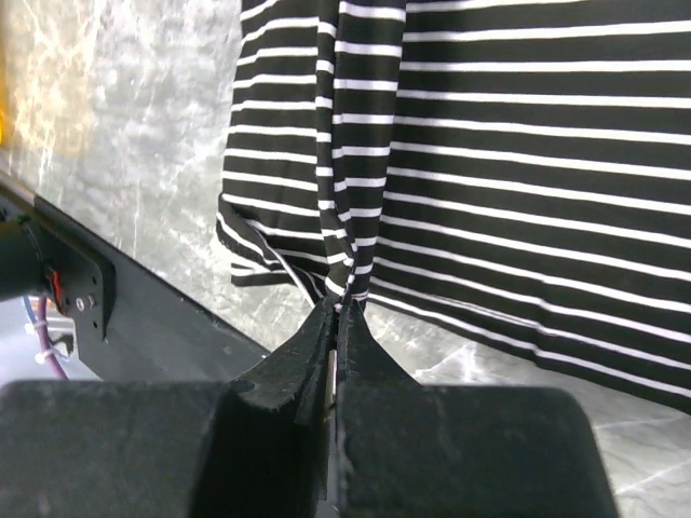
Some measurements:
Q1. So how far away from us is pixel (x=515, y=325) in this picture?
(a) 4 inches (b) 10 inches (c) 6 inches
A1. c

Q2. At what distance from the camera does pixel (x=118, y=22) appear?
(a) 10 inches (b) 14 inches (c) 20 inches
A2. a

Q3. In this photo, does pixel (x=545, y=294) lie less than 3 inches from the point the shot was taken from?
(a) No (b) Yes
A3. a

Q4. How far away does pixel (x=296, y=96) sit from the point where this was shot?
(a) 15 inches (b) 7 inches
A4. b

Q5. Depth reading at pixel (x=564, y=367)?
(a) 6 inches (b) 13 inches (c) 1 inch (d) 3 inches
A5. a

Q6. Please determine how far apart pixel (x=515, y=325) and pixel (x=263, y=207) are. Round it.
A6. 5 inches

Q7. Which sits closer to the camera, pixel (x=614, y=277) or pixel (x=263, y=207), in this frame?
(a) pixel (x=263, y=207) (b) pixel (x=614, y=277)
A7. b

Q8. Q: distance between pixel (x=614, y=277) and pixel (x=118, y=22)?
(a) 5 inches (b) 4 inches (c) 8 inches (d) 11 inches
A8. d

